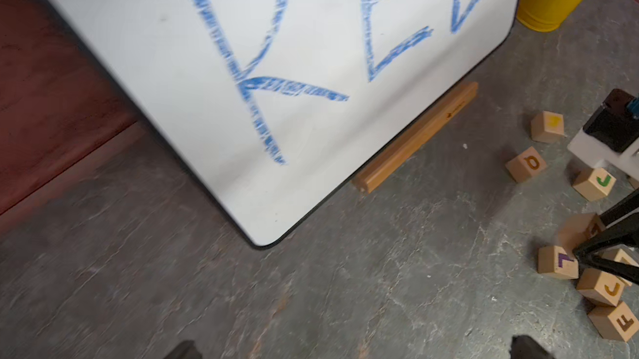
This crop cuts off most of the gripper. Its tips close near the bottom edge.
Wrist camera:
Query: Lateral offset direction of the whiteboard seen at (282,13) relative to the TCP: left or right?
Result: left
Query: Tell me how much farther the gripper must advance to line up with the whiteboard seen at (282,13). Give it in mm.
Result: Roughly 167mm.
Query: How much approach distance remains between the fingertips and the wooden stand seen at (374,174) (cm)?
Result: 25.0cm.
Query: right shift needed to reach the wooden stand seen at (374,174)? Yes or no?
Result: Yes.
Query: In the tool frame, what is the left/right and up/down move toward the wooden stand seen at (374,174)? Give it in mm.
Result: Right: 20mm, then down: 76mm.
